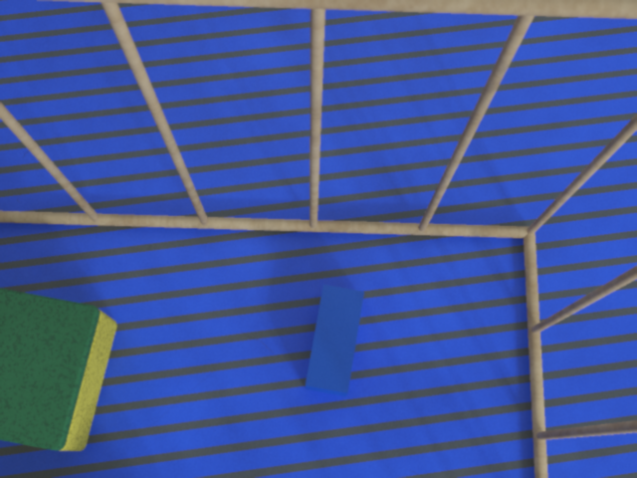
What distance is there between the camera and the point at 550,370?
34.1 cm

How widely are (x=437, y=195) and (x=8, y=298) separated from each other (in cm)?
17.8

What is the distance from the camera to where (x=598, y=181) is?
366 millimetres

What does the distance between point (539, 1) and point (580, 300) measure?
0.136 metres

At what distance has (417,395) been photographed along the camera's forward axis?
13.29 inches

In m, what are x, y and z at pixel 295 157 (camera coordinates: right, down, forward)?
(-0.011, -0.039, 0.368)

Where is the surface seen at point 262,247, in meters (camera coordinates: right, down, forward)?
(-0.026, 0.004, 0.355)

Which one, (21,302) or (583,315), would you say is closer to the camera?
(21,302)

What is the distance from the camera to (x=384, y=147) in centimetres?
37.0

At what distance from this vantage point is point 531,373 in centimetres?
33.6

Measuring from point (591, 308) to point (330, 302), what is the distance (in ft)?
0.396

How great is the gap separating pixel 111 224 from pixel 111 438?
0.095 metres

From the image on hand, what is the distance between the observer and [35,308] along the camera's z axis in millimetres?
310

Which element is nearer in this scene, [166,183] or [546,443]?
[546,443]

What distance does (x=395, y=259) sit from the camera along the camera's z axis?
0.355 meters

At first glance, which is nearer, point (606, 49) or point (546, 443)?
point (546, 443)

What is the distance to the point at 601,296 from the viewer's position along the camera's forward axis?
0.860 ft
